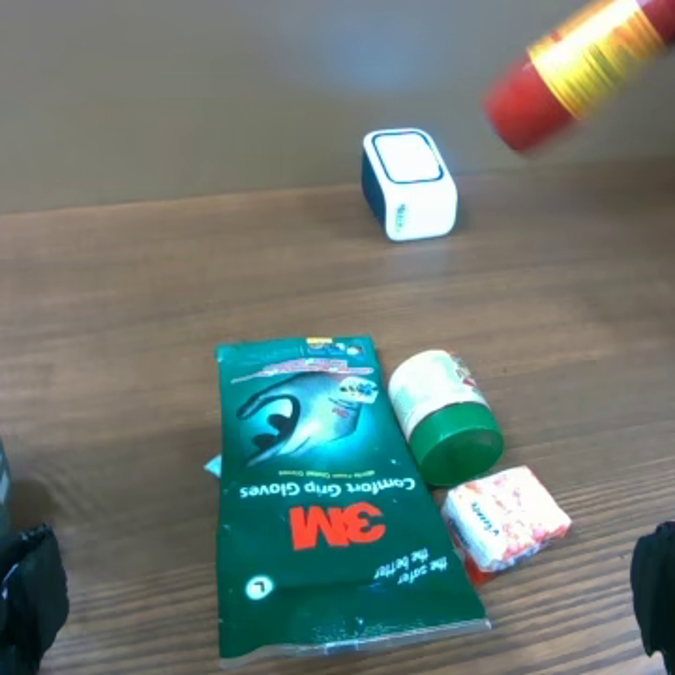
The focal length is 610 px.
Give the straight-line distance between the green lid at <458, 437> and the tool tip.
approximately 331 mm

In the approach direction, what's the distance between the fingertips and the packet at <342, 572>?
approximately 176 mm

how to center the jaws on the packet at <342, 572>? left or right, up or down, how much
9 mm to the left; 193 mm down

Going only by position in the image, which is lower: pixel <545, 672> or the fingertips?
pixel <545, 672>

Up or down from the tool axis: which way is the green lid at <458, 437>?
down

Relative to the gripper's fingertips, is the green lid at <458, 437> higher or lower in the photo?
higher

